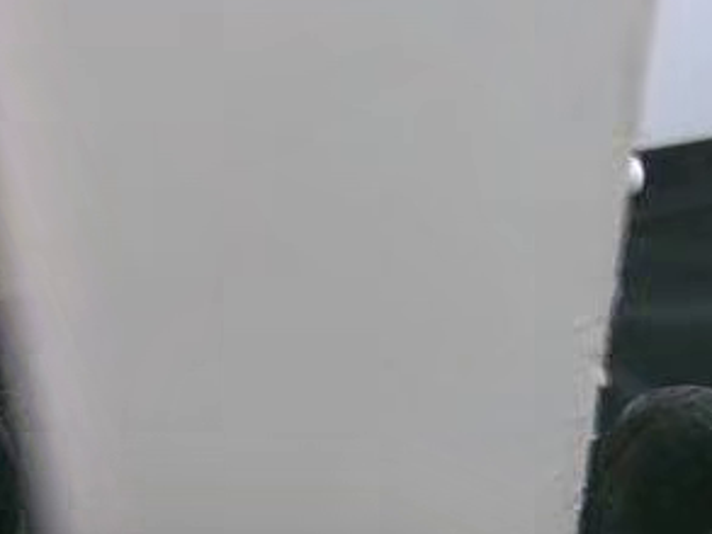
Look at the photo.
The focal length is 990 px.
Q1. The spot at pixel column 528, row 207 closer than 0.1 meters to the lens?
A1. Yes.

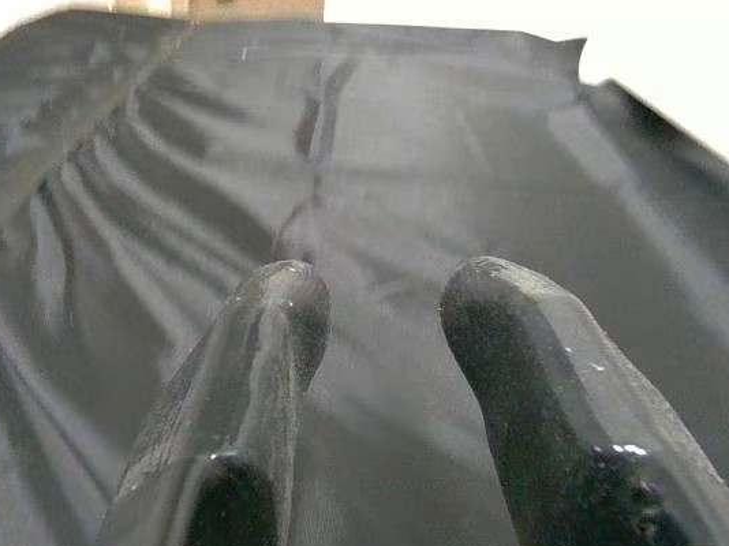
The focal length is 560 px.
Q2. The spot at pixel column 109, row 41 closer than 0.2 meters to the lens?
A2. No.

